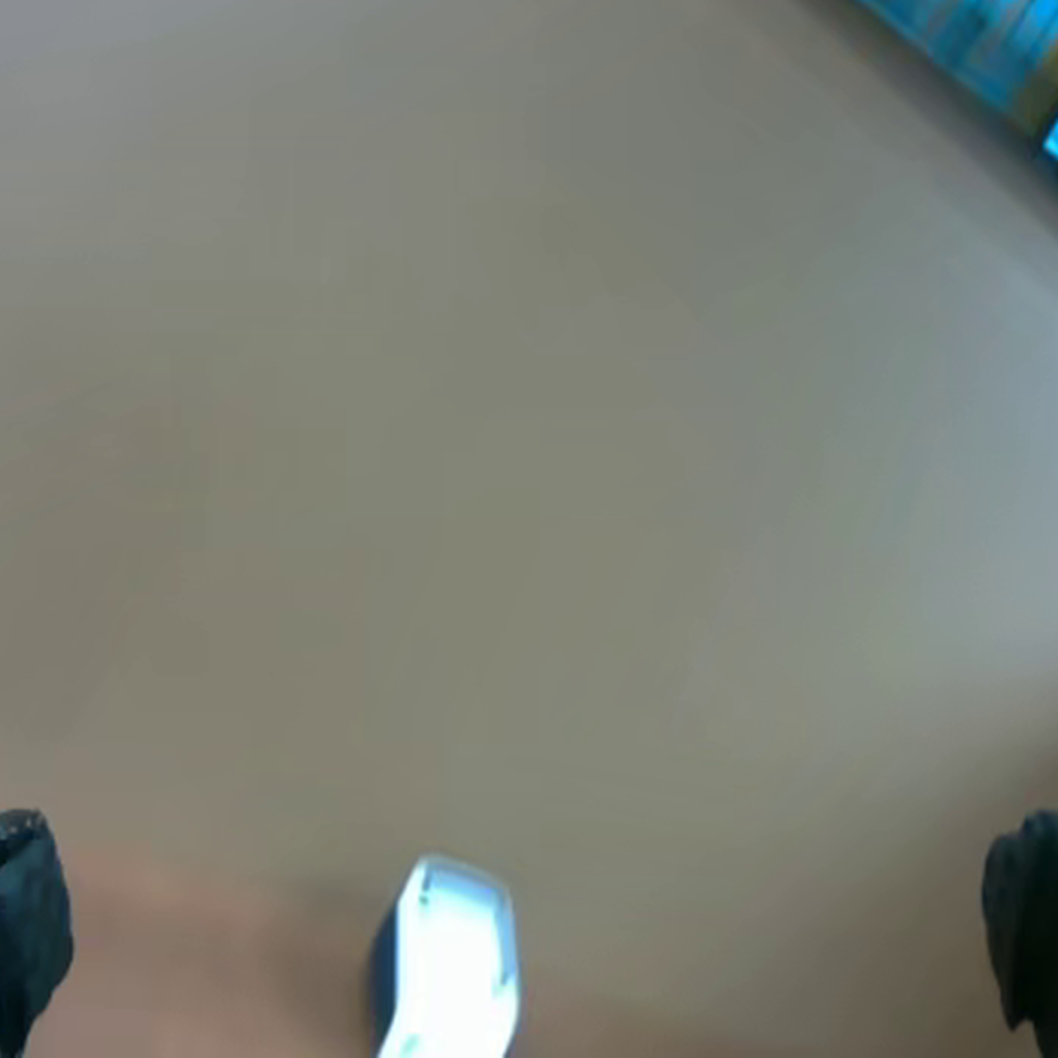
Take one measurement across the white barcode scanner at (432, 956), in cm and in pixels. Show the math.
Real size ≈ 10.7 cm
Edge pixels: (374, 956), (516, 956)
Size in the image = 516 - 374 = 142 px
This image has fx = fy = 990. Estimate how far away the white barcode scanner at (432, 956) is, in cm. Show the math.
Distance = focal length * real size / size in the image = 990 * 10.7 / 142 = 74.6 cm
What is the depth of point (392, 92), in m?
0.633
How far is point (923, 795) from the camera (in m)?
0.914
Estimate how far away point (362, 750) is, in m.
0.762
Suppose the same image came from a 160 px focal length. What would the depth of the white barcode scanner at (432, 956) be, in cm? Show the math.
Distance = focal length * real size / size in the image = 160 * 10.7 / 142 = 12.1 cm
